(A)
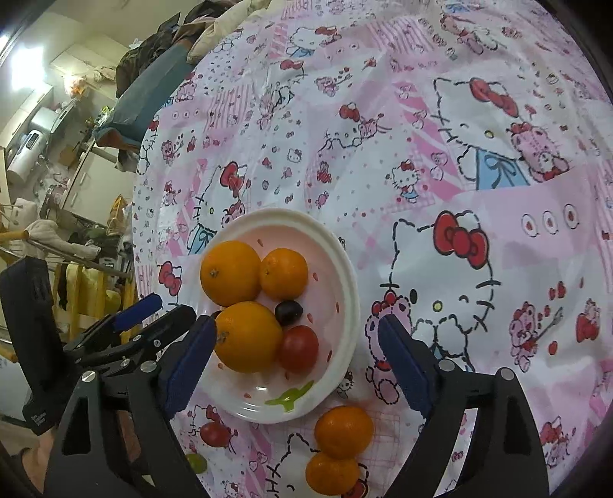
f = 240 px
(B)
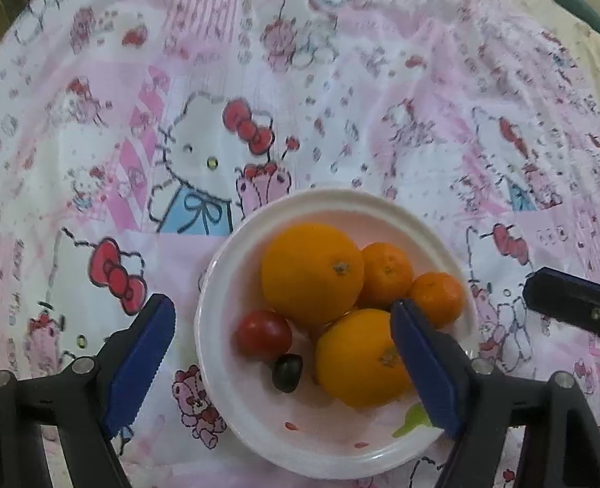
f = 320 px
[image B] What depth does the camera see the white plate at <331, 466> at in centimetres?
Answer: It's 15.7 cm away.
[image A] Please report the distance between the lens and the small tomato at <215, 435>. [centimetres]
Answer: It's 18.6 cm away.
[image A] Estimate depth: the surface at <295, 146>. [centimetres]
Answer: Around 24.0 cm.
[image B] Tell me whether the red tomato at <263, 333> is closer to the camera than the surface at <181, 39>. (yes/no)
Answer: Yes.
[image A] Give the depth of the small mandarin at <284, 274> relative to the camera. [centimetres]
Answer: Its depth is about 18.7 cm.
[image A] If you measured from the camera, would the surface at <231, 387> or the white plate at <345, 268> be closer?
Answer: Looks like the white plate at <345, 268>.
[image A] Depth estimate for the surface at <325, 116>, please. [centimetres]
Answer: The depth is 23.3 cm.
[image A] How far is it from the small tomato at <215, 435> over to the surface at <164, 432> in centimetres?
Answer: roughly 20.8 cm
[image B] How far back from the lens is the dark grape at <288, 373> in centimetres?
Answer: The depth is 18.0 cm.
